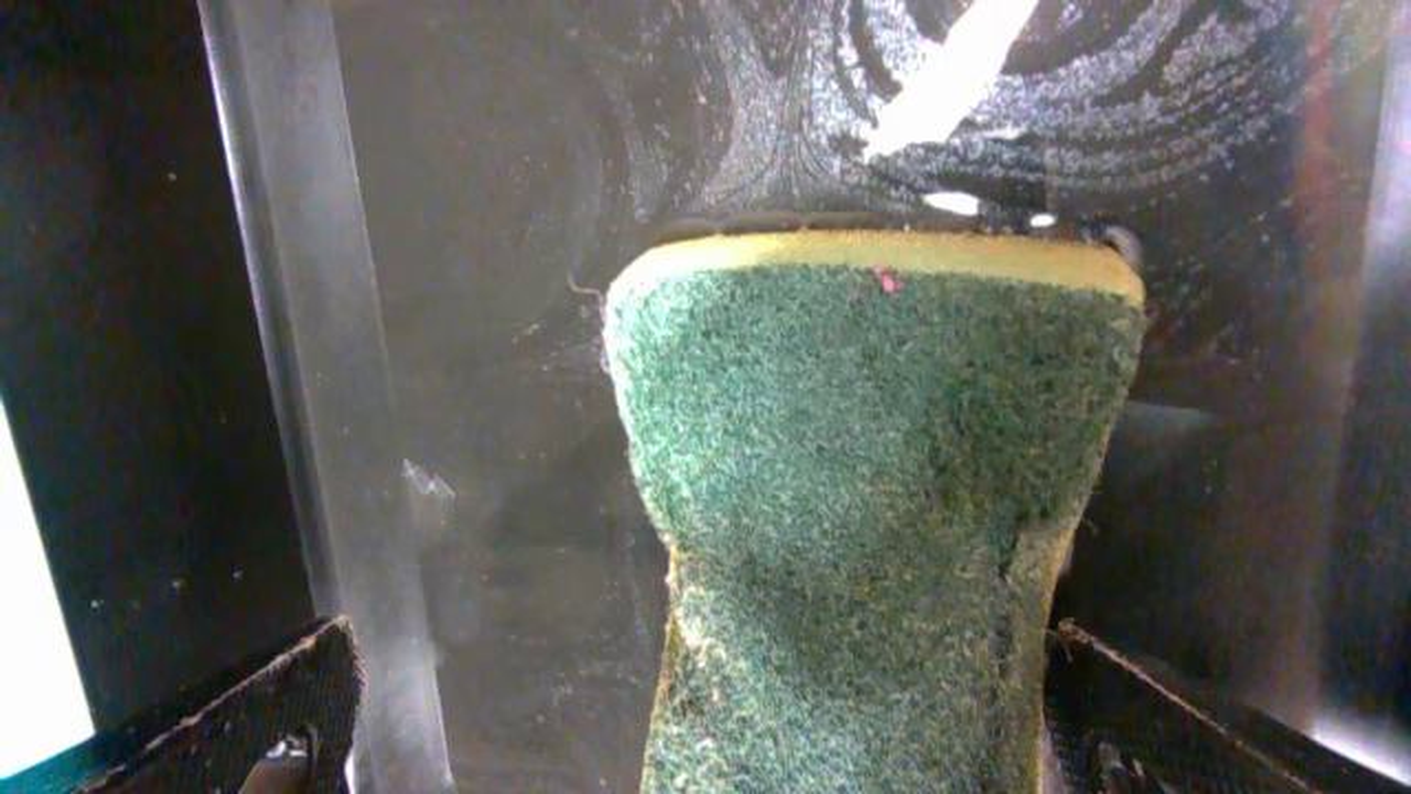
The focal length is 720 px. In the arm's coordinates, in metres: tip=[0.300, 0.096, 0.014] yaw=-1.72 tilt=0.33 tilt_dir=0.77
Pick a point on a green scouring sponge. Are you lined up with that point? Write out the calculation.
Green scouring sponge: pixel (874, 376)
Going straight down, the gripper lands at: (697, 656)
Error right in the image ~ 0.021 m
Error up in the image ~ 0.041 m
Image right, in the arm's axes = (cos(yaw), sin(yaw)) = (cos(-1.72), sin(-1.72)) = (-0.149, -0.989)
Image up, in the arm's axes = (-sin(yaw), cos(yaw)) = (0.989, -0.149)
Move = error right * image right + error up * image up = 0.021 * (-0.149, -0.989) + 0.041 * (0.989, -0.149) = (0.037, -0.027) m
Target = tip + move = (0.300, 0.096) + (0.037, -0.027) = (0.337, 0.069) m
Length of the move = sqrt(0.037**2 + (-0.027)**2) = 0.046 m
Lined up (within 0.02 m)? 0.046 >= 0.02, so no
